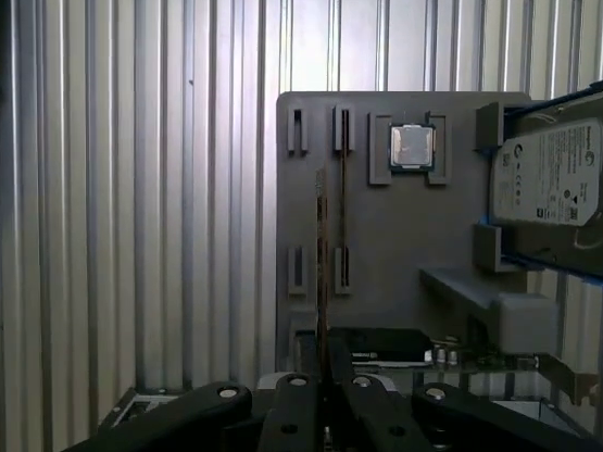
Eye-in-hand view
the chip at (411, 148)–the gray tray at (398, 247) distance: 8 cm
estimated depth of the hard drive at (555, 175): 27 cm
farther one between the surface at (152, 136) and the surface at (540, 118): the surface at (152, 136)
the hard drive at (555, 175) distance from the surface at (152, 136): 29 cm
